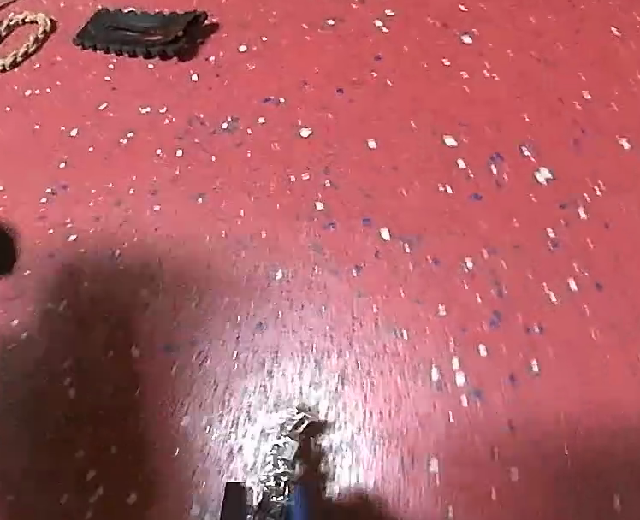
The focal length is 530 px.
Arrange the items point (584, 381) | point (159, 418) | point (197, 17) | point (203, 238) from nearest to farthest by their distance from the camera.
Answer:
1. point (584, 381)
2. point (159, 418)
3. point (203, 238)
4. point (197, 17)

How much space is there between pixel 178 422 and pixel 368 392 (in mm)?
61

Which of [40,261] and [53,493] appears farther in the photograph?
[40,261]

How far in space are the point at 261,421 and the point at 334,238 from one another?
0.062 meters

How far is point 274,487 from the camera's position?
13.2 cm

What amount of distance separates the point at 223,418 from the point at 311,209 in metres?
0.074

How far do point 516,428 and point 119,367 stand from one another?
0.129m

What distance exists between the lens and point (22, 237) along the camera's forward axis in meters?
0.202

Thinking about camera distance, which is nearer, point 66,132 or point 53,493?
point 53,493

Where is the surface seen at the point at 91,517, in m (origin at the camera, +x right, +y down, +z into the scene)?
(-0.076, 0.083, 0.147)

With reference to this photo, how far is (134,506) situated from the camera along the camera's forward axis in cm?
14.7

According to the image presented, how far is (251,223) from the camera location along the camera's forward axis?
0.587 feet

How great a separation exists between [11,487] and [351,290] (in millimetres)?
143

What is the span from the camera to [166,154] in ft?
0.658

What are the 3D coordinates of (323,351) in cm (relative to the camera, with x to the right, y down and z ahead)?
(0.1, 2.7, 15.6)

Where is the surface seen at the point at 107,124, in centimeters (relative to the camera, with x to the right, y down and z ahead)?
(-9.2, -6.4, 21.7)

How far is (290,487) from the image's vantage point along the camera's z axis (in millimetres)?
128

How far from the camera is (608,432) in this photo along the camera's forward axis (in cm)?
13.0

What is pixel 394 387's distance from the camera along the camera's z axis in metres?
0.147

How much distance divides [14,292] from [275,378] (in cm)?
12.1

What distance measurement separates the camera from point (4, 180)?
0.221 m

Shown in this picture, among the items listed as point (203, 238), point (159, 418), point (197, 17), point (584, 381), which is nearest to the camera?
point (584, 381)

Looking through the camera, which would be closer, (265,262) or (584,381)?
(584,381)
